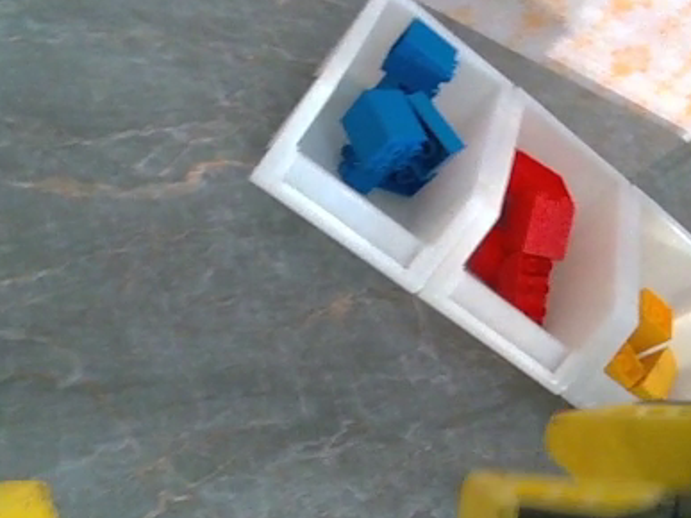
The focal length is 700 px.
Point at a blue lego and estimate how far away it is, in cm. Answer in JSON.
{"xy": [422, 59], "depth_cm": 47.1}
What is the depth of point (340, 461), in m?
0.370
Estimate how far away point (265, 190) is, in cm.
39.8
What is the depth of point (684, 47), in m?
0.789
